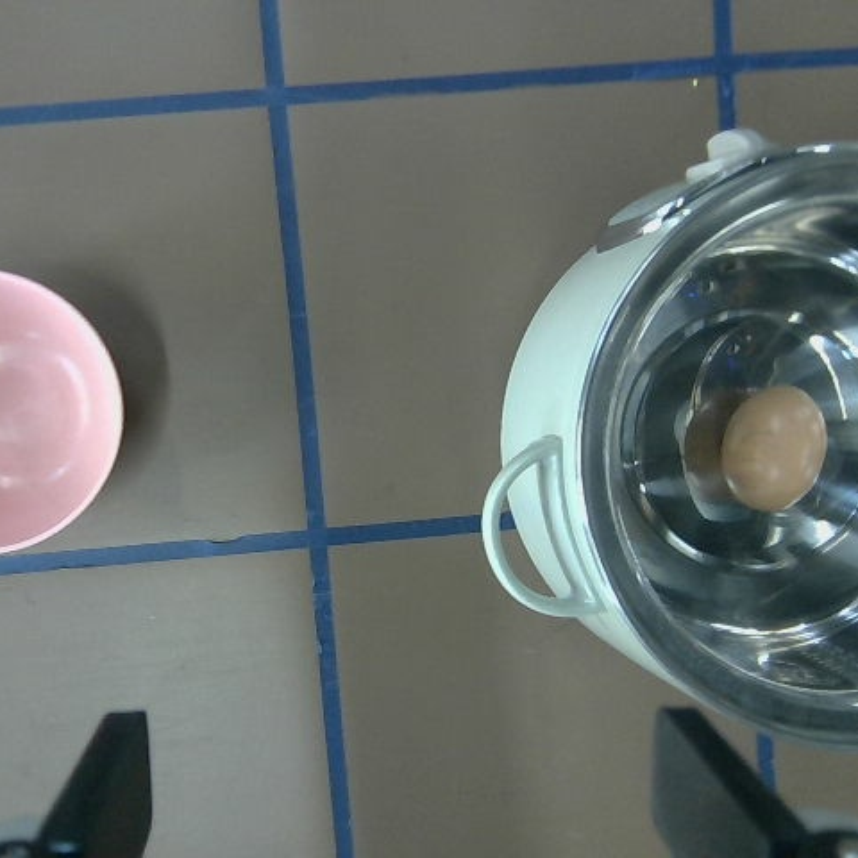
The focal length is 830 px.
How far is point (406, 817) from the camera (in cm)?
44.7
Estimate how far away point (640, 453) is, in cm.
40.1
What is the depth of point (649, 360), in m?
0.40
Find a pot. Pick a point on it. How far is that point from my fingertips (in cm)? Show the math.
Where the fingertips would meet: at (395, 728), depth ≈ 16.0 cm
Pot: at (703, 406), depth ≈ 40.7 cm
Ahead = object depth − fingertip depth = 40.7 − 16.0 = 24.7 cm
Right of the fingertips ≈ 16.9 cm
Down from the fingertips ≈ -6.9 cm
Distance = √(ahead² + right² + down²) = √(24.7² + 16.9² + (-6.9)²) = 30.7 cm
